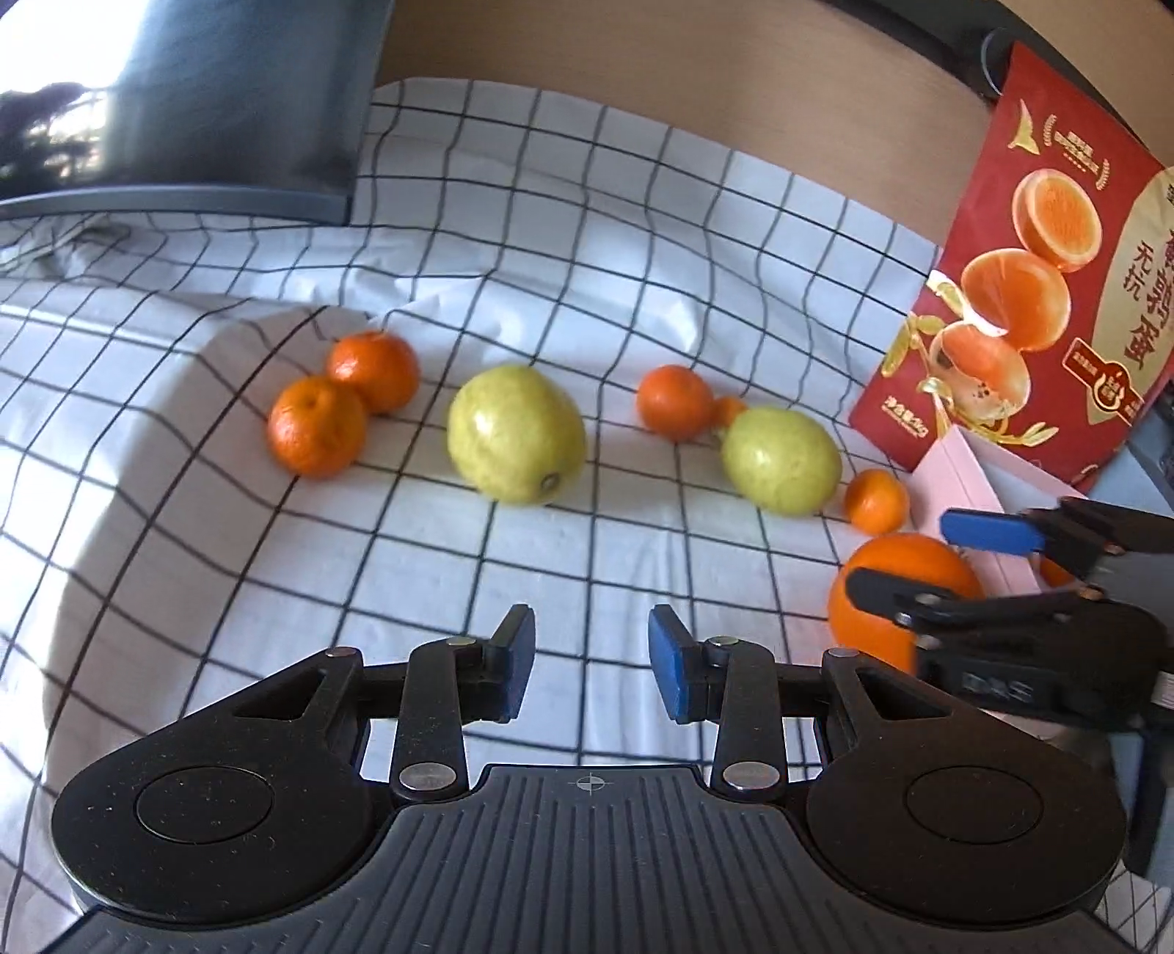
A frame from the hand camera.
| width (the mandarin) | 0.049 m |
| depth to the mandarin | 0.305 m |
